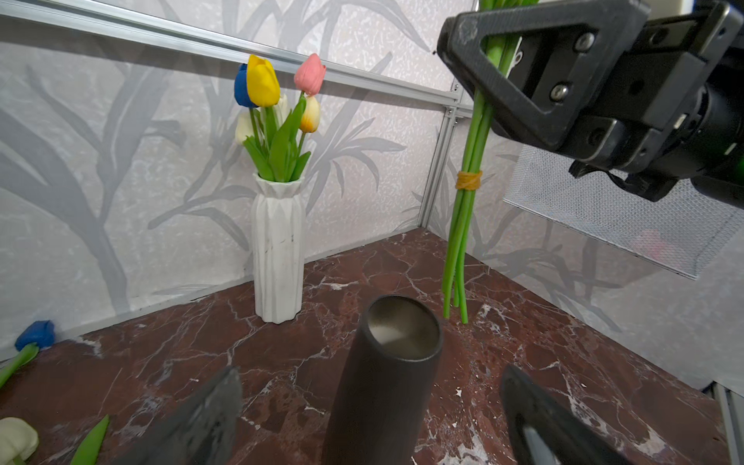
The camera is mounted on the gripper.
Held up as a printed transparency and seen from its reverse side, which side of the black vase located at <383, 393> would the yellow tulip located at <262, 81> be on, left or right? -> right
To stretch a string straight from the camera to one object, which needs the shorter string, the black vase located at <383, 393> or the white ribbed vase located at <277, 212>? -> the black vase
If the photo is rotated 90 degrees clockwise, which ends up farther right: the yellow tulip located at <262, 81> or the white ribbed vase located at <277, 212>? -> the yellow tulip
If they were exactly equal in size, which would fill more of the frame: the white ribbed vase located at <277, 212> or the black vase located at <383, 393>? -> the black vase
